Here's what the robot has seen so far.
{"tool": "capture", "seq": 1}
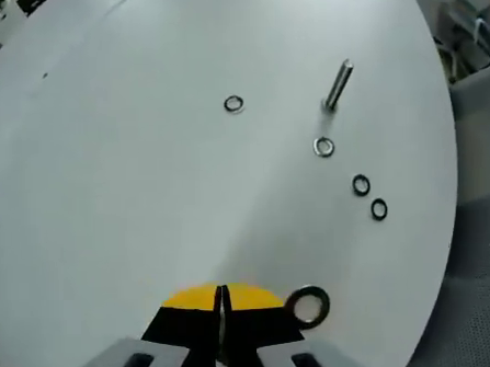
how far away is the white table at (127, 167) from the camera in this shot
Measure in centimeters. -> 19.2cm
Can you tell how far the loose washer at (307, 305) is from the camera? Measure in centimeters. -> 15.8cm
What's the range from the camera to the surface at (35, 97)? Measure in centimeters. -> 23.1cm
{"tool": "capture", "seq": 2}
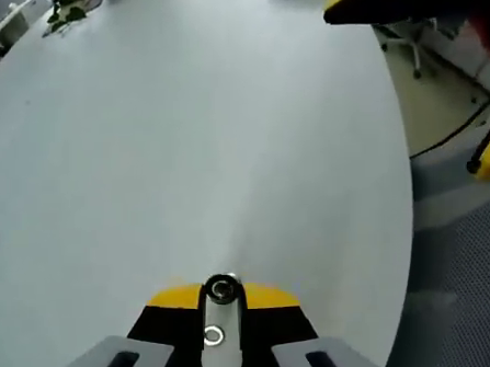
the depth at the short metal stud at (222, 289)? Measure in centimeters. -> 12.2cm
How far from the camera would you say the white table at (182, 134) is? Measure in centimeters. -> 23.1cm
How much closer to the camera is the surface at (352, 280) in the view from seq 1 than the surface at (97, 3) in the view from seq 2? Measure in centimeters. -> 24.0cm
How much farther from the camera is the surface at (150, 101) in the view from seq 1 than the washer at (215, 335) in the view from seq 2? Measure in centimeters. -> 5.1cm
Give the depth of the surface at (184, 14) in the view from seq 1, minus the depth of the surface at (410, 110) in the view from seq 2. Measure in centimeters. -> -89.5cm
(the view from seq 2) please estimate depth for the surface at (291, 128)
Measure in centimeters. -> 23.2cm
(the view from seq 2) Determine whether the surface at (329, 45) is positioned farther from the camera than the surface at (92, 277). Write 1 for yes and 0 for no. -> 1
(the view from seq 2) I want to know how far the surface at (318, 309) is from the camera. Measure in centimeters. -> 16.9cm
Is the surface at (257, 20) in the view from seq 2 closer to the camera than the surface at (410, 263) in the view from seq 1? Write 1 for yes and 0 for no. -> 0
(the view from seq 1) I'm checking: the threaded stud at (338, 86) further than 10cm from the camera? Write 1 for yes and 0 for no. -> 1
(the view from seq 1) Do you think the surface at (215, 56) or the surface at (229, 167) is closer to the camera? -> the surface at (229, 167)
